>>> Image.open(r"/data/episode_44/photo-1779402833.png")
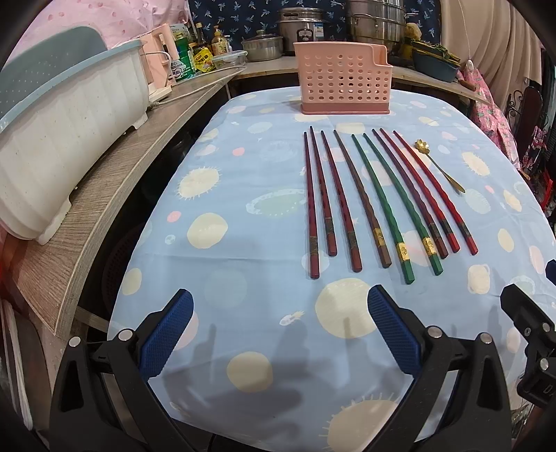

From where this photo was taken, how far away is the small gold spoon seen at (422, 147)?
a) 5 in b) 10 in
b) 10 in

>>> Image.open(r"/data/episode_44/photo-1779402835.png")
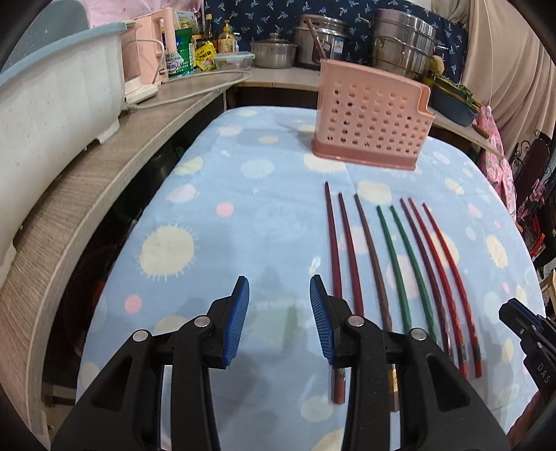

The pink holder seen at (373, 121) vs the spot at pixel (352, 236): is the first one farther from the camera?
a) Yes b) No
a) Yes

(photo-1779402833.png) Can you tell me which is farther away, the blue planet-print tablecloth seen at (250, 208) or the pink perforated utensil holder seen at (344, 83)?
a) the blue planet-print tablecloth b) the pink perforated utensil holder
b) the pink perforated utensil holder

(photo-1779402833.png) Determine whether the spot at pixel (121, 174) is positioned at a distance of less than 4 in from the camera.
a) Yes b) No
b) No

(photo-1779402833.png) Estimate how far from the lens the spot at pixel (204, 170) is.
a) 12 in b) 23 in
a) 12 in

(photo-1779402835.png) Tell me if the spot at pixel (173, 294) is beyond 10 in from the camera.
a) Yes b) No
b) No

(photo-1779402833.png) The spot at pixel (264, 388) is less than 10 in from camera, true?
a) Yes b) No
a) Yes

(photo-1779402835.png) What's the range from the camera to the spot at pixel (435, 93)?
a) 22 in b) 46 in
a) 22 in

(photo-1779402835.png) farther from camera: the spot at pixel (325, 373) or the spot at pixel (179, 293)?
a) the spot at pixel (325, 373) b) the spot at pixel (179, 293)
b) the spot at pixel (179, 293)

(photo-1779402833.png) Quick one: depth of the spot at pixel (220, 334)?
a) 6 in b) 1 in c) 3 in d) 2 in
a) 6 in

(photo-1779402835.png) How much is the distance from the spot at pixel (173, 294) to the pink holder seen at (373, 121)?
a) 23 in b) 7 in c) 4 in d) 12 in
d) 12 in

